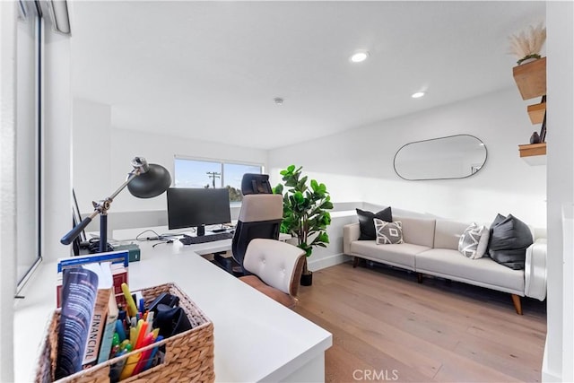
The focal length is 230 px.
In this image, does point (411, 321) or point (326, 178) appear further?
point (326, 178)

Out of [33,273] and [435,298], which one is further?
[435,298]

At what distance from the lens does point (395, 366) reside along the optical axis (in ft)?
5.05

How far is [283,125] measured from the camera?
13.3ft

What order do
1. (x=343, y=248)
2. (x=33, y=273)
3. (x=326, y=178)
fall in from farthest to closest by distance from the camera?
(x=326, y=178), (x=343, y=248), (x=33, y=273)

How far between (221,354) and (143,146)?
4760 mm

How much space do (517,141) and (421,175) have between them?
3.45 feet

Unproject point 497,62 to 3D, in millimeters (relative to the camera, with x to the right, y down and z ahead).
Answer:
(1950, -1197, 2127)

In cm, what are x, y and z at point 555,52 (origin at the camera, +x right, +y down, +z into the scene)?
(103, -53, 88)

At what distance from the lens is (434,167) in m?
3.28

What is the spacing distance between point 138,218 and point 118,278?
1.67 m

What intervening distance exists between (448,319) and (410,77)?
2.36 m

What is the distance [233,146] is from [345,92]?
11.7 ft

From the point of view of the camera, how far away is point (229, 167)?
5.69m

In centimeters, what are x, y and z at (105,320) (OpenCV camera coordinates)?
(-28, 20, 35)

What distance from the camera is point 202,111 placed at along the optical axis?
334 centimetres

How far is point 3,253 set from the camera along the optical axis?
8.4 inches

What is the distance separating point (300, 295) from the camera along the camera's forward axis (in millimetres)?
2549

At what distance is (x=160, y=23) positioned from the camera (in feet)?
5.27

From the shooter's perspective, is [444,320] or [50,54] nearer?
[50,54]

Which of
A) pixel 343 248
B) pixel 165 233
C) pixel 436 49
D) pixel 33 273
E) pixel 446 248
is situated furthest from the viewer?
pixel 343 248

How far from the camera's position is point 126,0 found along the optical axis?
141cm

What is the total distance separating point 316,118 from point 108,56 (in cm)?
267
